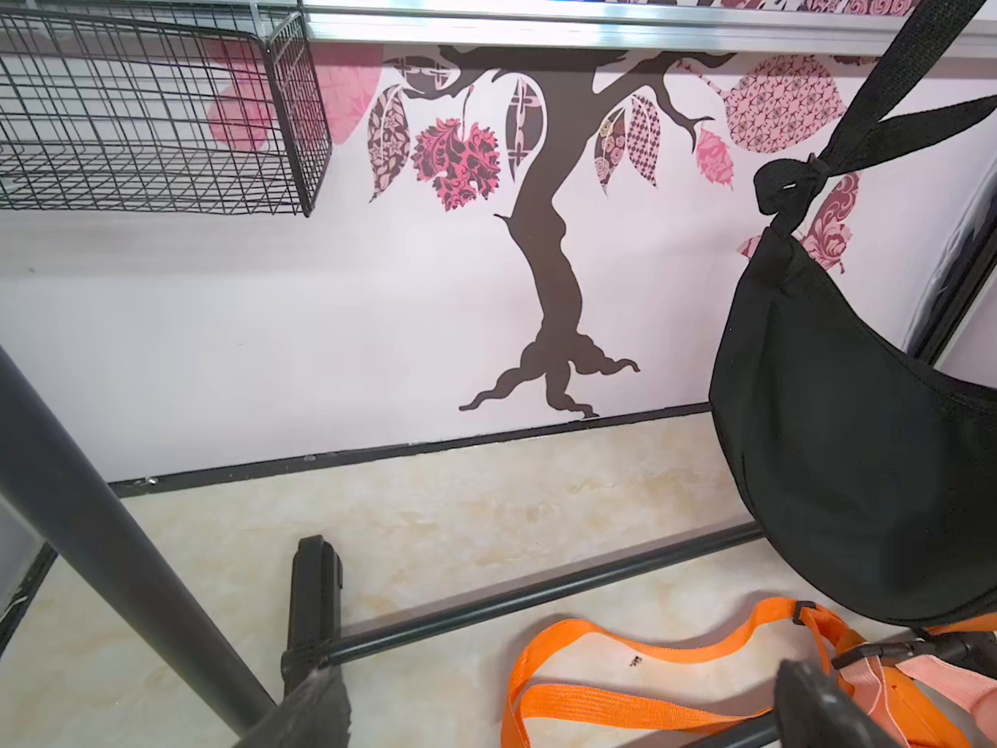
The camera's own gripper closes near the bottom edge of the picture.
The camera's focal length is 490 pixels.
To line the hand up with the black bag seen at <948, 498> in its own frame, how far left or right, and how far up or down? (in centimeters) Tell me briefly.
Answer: Move the gripper 26.3cm to the right and 10.3cm down.
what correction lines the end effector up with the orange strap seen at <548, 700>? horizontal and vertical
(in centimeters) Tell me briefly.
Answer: Shift it 0.6cm to the left and 28.1cm down.
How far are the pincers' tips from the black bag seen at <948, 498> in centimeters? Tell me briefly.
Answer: About 35.1cm.
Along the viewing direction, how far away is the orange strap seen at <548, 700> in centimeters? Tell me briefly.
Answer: The camera is 39.9cm from the orange strap seen at <548, 700>.
